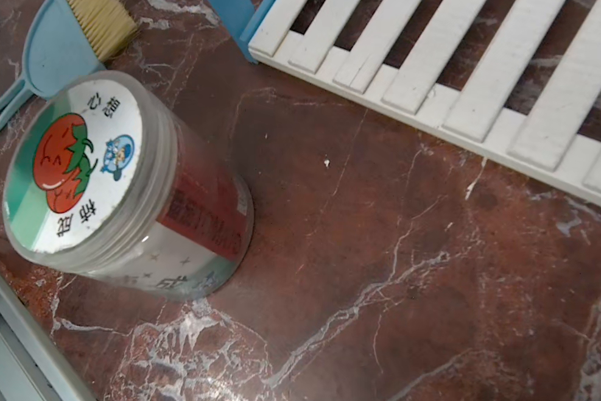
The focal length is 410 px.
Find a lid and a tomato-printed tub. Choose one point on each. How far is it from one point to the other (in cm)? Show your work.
Lid: pixel (78, 155), depth ~ 17.2 cm
Tomato-printed tub: pixel (127, 209), depth ~ 15.6 cm
Gap across the image ~ 3.5 cm
Depth gap = 17.2 - 15.6 = 1.6 cm
Straight-line distance = sqrt(gap across the image**2 + depth gap**2) = sqrt(3.5**2 + 1.6**2) = 3.8 cm
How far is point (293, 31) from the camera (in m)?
0.240
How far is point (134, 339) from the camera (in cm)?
24.2
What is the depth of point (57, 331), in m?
0.266
